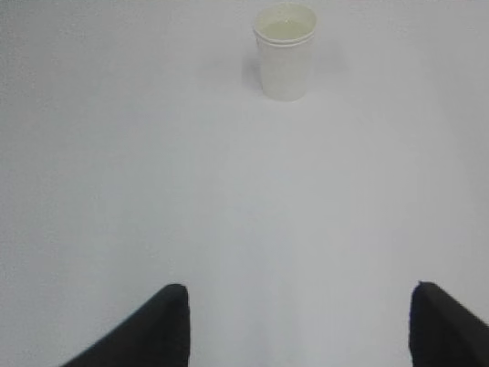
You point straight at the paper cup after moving 0.011 meters left and 0.049 meters up.
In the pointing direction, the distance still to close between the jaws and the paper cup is 0.390 meters.
